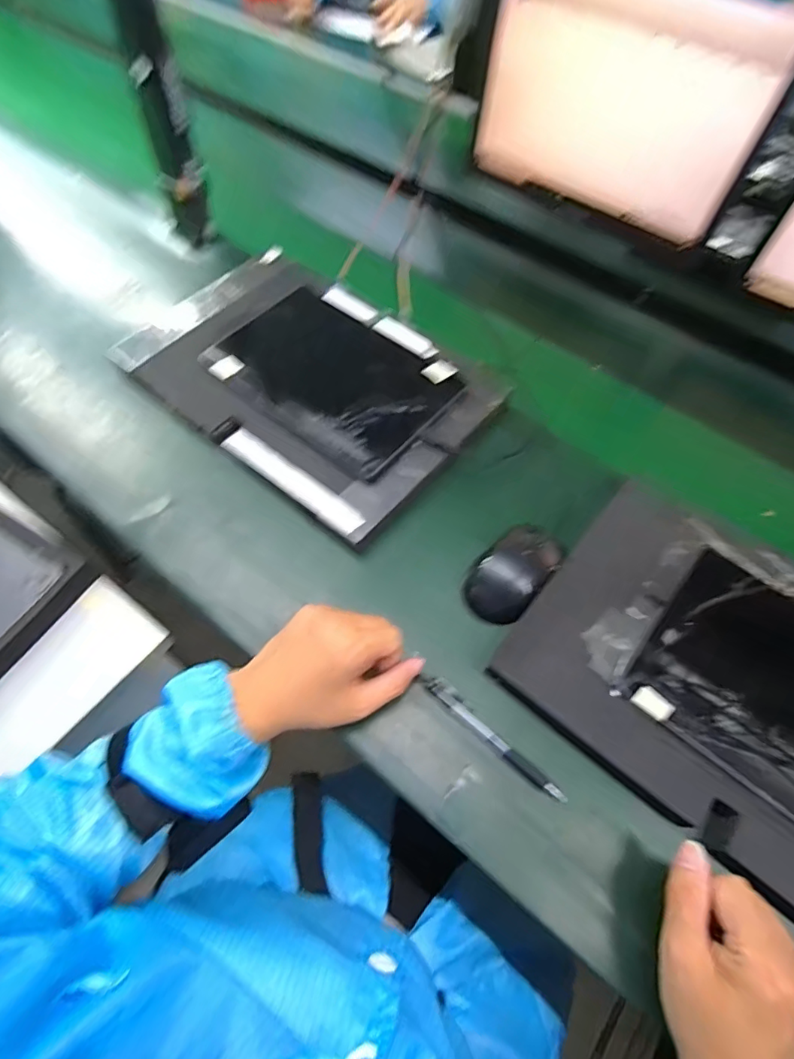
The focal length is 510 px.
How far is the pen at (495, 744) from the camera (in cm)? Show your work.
Edge pixels: (423, 674), (559, 803)
Actual size parallel to the image plane ≈ 15.2 cm
Size in pixels = √((559 - 423)² + (803 - 674)²) = 187 px
Distance = focal length × actual size / size in pixels = 510 × 15.2 / 187 = 41.5 cm
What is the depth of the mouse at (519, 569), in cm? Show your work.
Edge pixels: (542, 533), (476, 617)
Actual size parallel to the image plane ≈ 10.0 cm
Size in pixels = √((542 - 476)² + (617 - 533)²) = 107 px
Distance = focal length × actual size / size in pixels = 510 × 10.0 / 107 = 47.7 cm
